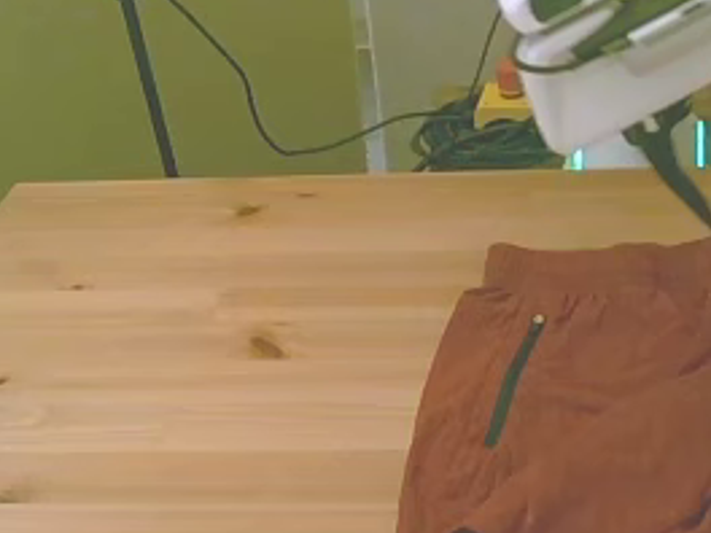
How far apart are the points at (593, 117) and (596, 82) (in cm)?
2.1
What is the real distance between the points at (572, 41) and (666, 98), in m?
0.070
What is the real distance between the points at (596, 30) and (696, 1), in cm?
6.2
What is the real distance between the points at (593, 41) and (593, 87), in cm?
2.7
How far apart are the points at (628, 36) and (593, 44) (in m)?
0.021
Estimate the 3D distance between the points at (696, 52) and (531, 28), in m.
0.101
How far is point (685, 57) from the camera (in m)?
0.617
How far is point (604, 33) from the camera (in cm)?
60.3
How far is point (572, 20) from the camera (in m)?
0.587
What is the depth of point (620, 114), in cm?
62.7
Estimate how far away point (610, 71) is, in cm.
61.6
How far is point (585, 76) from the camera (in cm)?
61.8
